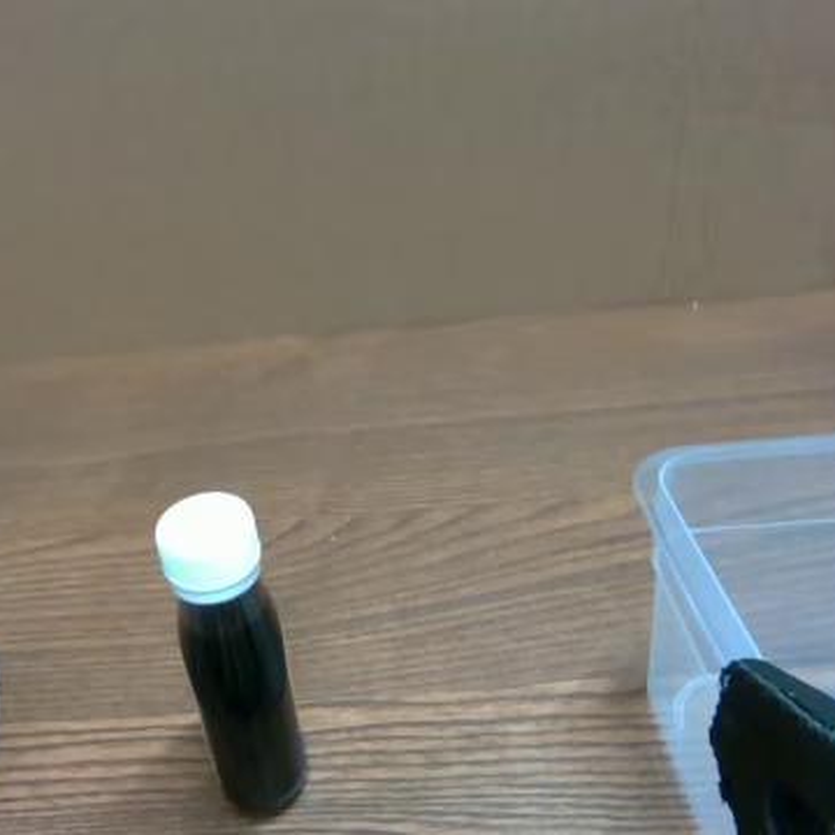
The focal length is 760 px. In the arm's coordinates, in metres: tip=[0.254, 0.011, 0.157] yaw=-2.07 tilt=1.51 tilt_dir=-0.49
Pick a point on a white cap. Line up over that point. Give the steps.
White cap: pixel (207, 543)
Spot straight below the gripper: below the image
Gap right in the image: about -0.046 m
Gap up in the image: about 0.100 m
Image right, in the arm's axes = (cos(yaw), sin(yaw)) = (cos(-2.07), sin(-2.07)) = (-0.479, -0.878)
Image up, in the arm's axes = (-sin(yaw), cos(yaw)) = (0.878, -0.479)
Move = gap right * image right + gap up * image up = -0.046 * (-0.479, -0.878) + 0.100 * (0.878, -0.479) = (0.110, -0.008) m
Goal = tip + move = (0.254, 0.011) + (0.110, -0.008) = (0.364, 0.003) m
Length of the move = sqrt(0.110^2 + (-0.008)^2) = 0.110 m
Lined up already (within 0.02 m)? 0.110 >= 0.02, so no
